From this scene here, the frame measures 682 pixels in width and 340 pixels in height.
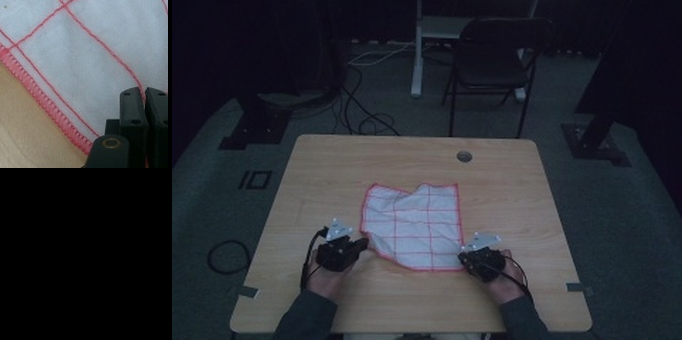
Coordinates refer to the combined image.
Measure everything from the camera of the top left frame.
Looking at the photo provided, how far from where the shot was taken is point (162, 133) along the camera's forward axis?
0.07 metres

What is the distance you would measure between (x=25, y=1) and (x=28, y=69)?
46 mm

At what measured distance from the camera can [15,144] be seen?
0.11 meters

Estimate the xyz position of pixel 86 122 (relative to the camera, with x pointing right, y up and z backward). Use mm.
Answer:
(1, -18, -107)

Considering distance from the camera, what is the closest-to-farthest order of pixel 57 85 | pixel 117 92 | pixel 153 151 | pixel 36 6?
1. pixel 153 151
2. pixel 117 92
3. pixel 57 85
4. pixel 36 6

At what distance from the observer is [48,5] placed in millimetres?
143

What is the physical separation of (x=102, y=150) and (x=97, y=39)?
8.0 centimetres

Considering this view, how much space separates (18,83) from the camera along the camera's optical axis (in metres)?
0.12

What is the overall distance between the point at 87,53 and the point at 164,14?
5.5 centimetres

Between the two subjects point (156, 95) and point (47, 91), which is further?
point (47, 91)

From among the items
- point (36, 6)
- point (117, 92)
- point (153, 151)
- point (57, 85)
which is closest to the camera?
point (153, 151)

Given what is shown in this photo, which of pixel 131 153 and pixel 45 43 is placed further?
pixel 45 43

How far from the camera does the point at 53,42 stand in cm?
13.2

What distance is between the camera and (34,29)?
0.449 ft

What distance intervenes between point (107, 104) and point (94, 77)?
1.5 centimetres

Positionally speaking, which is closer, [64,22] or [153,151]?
[153,151]

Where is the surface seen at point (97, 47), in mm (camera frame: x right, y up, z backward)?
(8, 20, -130)

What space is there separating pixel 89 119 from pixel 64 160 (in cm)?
2.3

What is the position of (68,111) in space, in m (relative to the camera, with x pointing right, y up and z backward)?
(-0.007, -0.014, -0.115)

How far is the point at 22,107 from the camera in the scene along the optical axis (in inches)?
4.64

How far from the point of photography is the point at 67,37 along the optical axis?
13.3 centimetres

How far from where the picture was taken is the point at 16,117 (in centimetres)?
11.6
